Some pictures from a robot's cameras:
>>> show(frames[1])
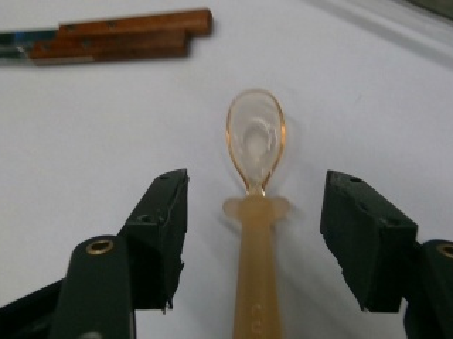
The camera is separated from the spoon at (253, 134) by 15.1 centimetres.
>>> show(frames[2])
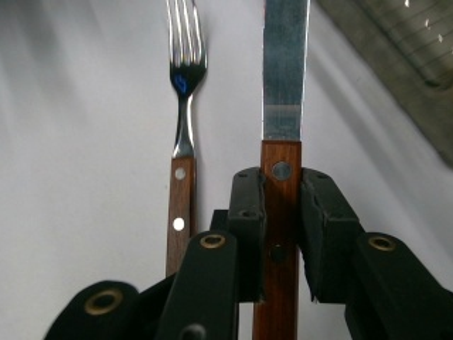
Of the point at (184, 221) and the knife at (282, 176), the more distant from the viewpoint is the point at (184, 221).
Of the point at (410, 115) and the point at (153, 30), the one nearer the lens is the point at (410, 115).
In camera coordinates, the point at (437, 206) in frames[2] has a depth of 14.2 centimetres.
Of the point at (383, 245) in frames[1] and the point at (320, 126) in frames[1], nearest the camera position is the point at (383, 245) in frames[1].
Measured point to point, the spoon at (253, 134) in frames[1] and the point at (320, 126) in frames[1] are 3.2 centimetres apart.
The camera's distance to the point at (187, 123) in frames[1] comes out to 15.8 centimetres.
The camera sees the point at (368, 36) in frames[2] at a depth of 15.4 centimetres.
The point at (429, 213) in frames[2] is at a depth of 14.1 centimetres.
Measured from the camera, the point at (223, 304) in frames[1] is 11.8 centimetres away.
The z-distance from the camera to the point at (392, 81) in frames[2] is 15.3 centimetres.
